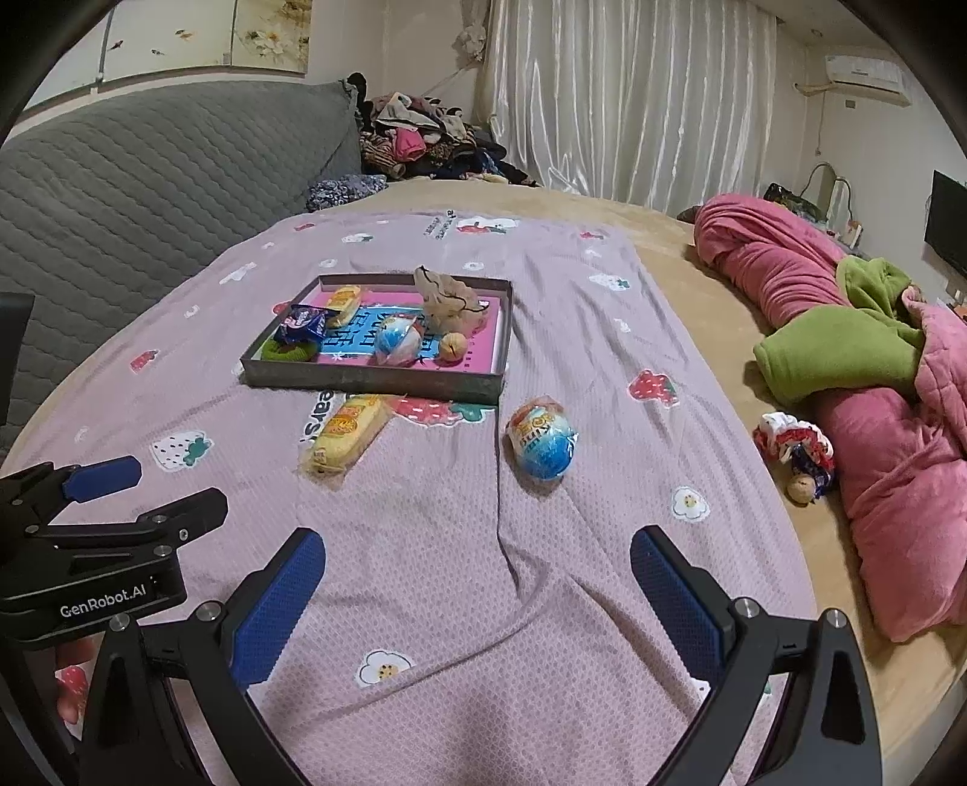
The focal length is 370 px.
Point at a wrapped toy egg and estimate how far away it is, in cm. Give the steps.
Pixel: (543, 446)
Opposite edges: (522, 405), (561, 476)
Apparent size = √((561 − 522)² + (476 − 405)²) = 81 px
Physical size ≈ 6.4 cm
Depth = focal length × physical size / apparent size = 370 × 6.4 / 81 = 29.2 cm
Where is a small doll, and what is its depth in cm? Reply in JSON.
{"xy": [798, 454], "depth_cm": 30.5}
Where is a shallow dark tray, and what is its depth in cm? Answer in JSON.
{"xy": [369, 380], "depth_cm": 36.4}
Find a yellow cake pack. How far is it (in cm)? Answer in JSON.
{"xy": [349, 433], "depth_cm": 28.4}
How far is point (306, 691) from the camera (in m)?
0.158
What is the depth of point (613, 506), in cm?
26.7
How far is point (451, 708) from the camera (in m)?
0.164
